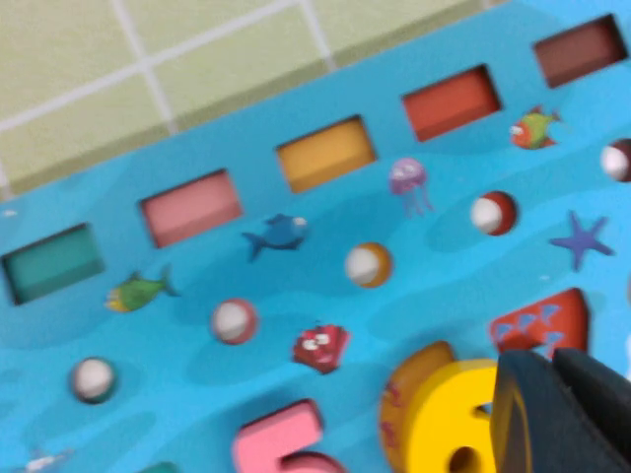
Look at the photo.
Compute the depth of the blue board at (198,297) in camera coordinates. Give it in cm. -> Depth: 16.3 cm.
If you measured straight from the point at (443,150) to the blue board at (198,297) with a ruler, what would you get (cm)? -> Looks like 7.9 cm.
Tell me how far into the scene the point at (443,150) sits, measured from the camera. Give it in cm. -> 16.8 cm, roughly.
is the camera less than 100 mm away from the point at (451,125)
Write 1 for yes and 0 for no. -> 0
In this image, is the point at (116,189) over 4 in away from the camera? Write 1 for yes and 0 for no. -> 1
